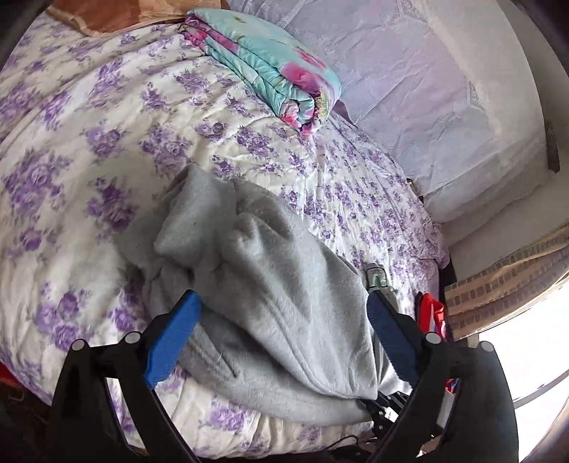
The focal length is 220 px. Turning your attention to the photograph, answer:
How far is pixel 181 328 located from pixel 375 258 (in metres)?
0.511

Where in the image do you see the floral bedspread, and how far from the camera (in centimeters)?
(107, 142), 15.3 centimeters

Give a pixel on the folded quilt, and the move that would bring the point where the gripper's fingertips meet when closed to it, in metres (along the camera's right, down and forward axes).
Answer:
(270, 61), offset (-0.026, -0.408, 0.233)

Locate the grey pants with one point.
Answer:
(270, 285)

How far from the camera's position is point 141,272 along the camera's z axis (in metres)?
0.147

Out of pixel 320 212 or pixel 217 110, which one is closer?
pixel 217 110

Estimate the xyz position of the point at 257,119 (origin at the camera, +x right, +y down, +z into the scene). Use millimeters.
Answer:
(-48, -215, 368)

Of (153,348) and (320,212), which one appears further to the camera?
(320,212)

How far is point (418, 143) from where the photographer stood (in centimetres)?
72.5

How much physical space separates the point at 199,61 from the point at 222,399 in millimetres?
520

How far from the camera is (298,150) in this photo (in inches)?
16.37

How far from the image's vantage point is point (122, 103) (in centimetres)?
17.3

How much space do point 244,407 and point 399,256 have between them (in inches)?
27.21

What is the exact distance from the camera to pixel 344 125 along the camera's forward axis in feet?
2.456

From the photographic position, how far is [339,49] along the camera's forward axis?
568 millimetres

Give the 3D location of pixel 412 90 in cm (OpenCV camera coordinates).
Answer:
(50.1, -55.7, 60.4)

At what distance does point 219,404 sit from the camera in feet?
0.466

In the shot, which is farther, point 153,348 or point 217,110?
point 217,110

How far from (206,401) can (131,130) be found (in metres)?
0.278

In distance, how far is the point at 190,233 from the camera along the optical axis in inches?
5.54
